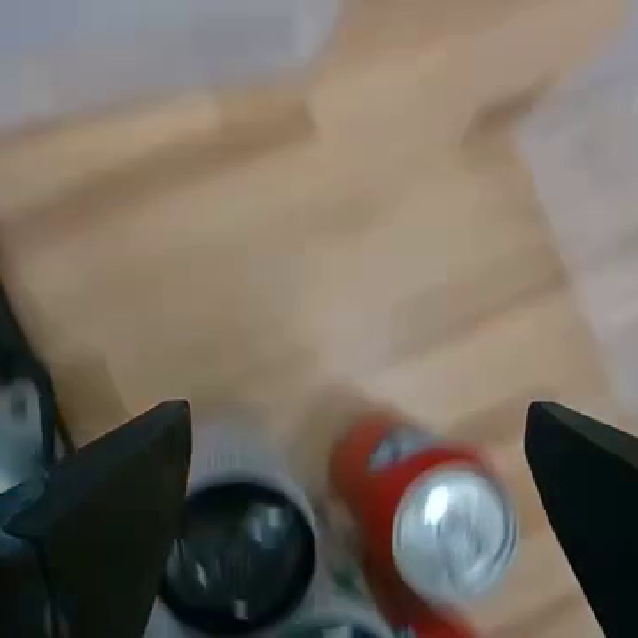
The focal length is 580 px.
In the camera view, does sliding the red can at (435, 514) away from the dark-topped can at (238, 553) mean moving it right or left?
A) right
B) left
A
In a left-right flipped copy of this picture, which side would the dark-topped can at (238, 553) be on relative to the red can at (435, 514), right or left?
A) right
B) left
A
